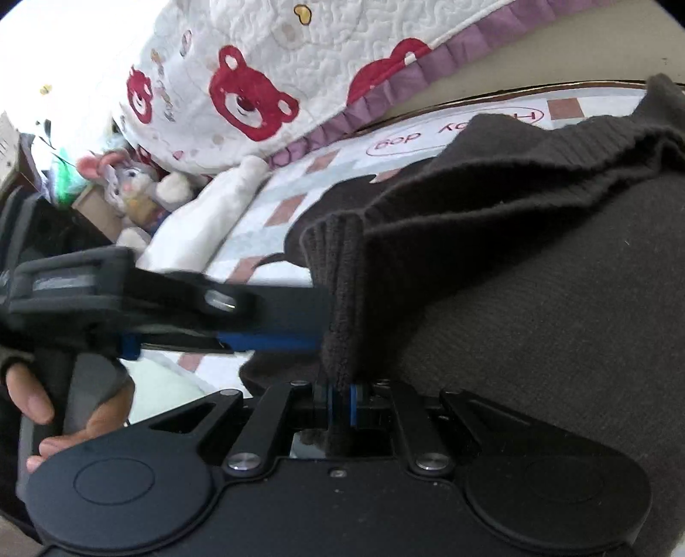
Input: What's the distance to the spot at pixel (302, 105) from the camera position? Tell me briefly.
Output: 54.7 centimetres or so.
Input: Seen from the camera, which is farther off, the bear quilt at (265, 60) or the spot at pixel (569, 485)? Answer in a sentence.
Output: The bear quilt at (265, 60) is further away.
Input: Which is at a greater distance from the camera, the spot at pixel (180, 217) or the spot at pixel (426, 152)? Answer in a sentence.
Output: The spot at pixel (180, 217) is the more distant one.
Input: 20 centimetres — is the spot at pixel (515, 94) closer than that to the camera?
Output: Nope
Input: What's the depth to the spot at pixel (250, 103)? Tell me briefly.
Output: Close to 58.7 centimetres.
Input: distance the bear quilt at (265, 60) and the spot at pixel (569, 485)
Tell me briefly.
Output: 67.8 centimetres
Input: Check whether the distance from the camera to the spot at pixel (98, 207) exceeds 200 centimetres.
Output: Nope
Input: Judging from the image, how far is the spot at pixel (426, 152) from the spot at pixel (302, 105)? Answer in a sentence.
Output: That's roughly 32.3 centimetres.
